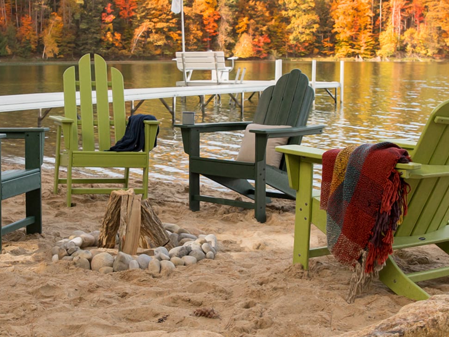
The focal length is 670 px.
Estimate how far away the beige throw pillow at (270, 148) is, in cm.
411.7
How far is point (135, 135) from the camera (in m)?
4.254
